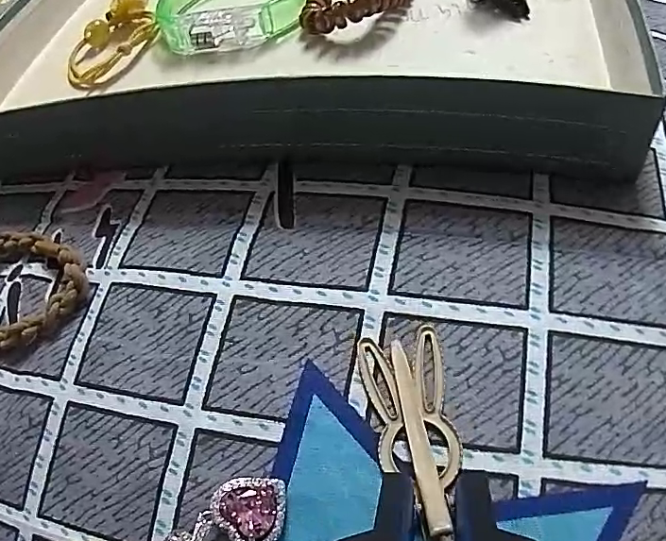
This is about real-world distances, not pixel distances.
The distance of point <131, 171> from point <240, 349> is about 92mm.
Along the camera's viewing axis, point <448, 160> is 177mm out.
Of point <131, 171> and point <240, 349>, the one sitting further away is point <131, 171>.
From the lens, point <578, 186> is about 169mm away.
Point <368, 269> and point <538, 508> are 78mm apart.
